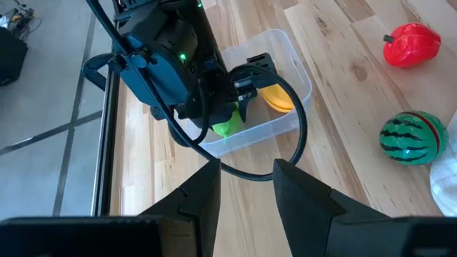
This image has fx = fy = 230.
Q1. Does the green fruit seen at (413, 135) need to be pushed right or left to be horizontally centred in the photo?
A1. left

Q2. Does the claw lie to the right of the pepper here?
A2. no

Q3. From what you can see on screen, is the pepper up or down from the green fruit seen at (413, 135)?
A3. up

